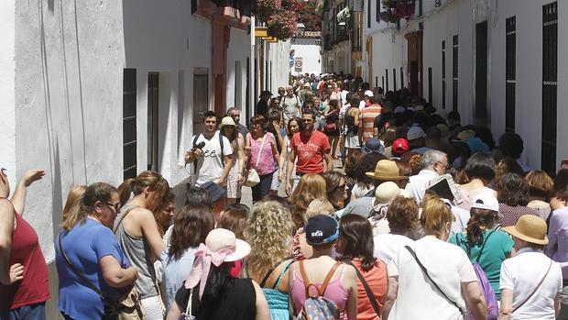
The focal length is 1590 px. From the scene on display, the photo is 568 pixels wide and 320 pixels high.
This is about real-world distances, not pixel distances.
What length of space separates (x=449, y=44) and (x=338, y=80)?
32.1 m

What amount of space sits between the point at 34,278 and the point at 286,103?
95.1ft

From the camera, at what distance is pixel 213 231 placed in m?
8.67

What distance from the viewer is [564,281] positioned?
12147mm

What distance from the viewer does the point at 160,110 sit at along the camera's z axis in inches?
822

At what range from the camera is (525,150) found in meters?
20.2

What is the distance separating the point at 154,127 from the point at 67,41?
7.21 m

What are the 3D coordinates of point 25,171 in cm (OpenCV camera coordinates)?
(-188, 8, 1160)

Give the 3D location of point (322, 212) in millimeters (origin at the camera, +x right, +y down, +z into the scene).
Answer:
(270, 370, 11310)

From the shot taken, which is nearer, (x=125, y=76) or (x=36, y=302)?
(x=36, y=302)

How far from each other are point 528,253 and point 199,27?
1544 cm

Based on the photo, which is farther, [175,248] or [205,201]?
[205,201]

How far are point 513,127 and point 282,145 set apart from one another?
10.5ft

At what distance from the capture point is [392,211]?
1088 cm

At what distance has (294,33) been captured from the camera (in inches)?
1799

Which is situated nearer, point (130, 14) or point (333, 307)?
point (333, 307)

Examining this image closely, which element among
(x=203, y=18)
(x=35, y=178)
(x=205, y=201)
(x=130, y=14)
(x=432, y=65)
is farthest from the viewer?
(x=432, y=65)

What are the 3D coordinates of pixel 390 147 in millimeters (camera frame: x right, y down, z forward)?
(1336, -160, 19949)

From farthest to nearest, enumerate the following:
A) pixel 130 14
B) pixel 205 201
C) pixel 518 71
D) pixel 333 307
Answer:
pixel 518 71, pixel 130 14, pixel 205 201, pixel 333 307

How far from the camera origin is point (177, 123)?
2194cm

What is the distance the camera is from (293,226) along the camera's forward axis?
10.2 meters

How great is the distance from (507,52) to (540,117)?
12.2 ft

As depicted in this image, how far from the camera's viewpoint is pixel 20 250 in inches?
378
